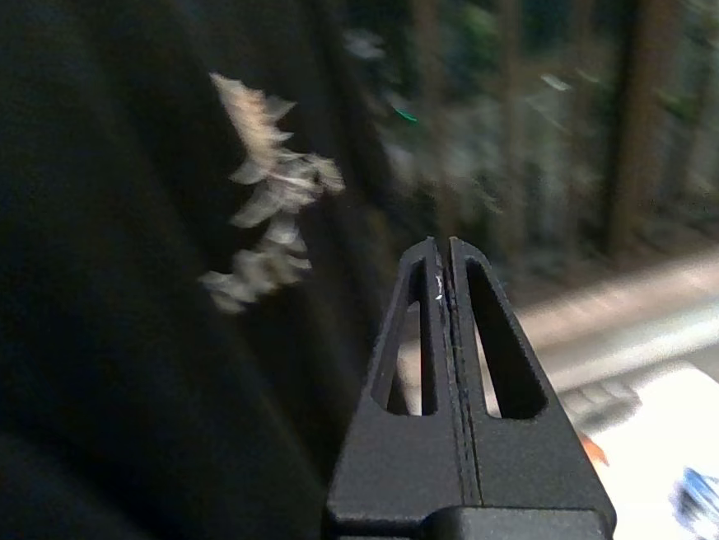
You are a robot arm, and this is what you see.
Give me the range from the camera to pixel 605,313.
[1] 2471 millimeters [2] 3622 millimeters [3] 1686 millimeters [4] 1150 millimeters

[4] 1150 millimeters

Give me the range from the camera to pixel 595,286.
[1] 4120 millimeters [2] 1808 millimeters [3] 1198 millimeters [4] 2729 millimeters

[3] 1198 millimeters

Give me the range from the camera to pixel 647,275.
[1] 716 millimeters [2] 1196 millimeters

[2] 1196 millimeters

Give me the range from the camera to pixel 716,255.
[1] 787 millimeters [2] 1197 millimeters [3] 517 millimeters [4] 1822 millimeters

[2] 1197 millimeters

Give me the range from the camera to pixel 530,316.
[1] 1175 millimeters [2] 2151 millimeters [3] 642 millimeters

[1] 1175 millimeters

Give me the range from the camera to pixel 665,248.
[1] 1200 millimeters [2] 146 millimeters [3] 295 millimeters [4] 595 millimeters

[1] 1200 millimeters

